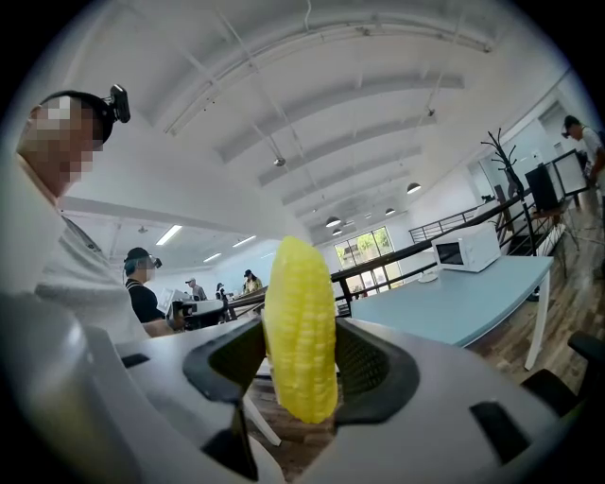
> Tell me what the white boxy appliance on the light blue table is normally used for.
It is normally used for heating food.
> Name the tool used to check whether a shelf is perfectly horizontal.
A spirit level is used to check that.
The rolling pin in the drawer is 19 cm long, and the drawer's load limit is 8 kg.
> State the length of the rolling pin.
The rolling pin is 19 cm long.
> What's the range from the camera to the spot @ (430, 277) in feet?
Looks like 2.8 feet.
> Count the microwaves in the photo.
There is one microwave.
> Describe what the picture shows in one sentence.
A gripper with dark jaws holds a yellow ear of corn in a bright white room with tables, a railing and several people in the background.
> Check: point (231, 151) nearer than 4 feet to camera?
No.
